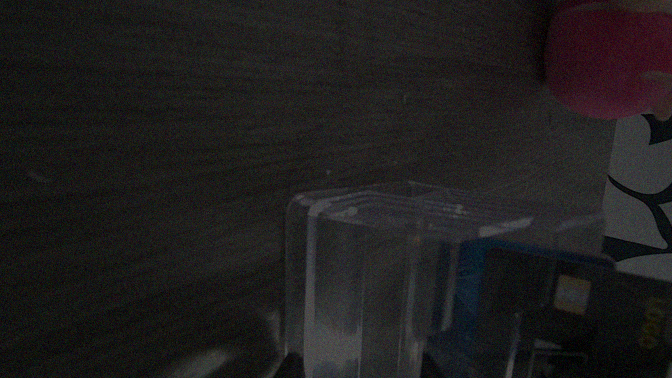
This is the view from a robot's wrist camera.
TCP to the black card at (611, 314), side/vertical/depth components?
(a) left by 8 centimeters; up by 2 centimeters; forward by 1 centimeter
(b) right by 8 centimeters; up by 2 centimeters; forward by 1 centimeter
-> b
